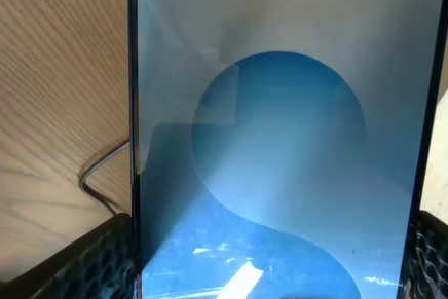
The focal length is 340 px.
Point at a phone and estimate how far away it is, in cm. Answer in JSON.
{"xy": [290, 20], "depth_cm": 7.6}
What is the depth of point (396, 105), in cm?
7.9
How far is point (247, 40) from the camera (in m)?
0.08
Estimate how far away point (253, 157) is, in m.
0.08
